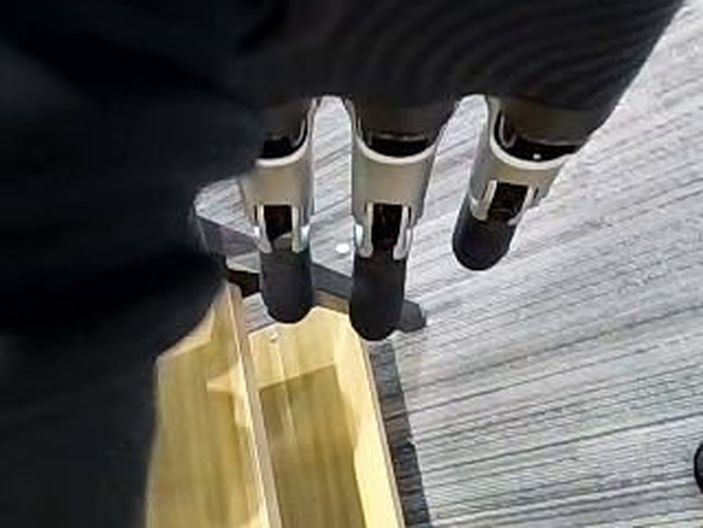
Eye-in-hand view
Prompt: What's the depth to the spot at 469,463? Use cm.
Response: I'd estimate 60.3 cm.

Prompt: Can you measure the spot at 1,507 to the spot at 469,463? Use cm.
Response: I get 59.6 cm.

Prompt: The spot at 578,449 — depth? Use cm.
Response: I'd say 55.7 cm.

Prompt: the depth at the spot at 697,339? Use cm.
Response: Close to 53.1 cm.

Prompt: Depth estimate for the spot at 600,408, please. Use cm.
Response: About 55.4 cm from the camera.

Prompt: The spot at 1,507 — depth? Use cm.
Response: Maybe 4.8 cm.

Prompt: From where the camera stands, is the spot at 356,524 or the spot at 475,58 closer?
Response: The spot at 475,58 is closest.

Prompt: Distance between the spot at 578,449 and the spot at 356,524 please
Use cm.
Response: My estimate is 20.0 cm.

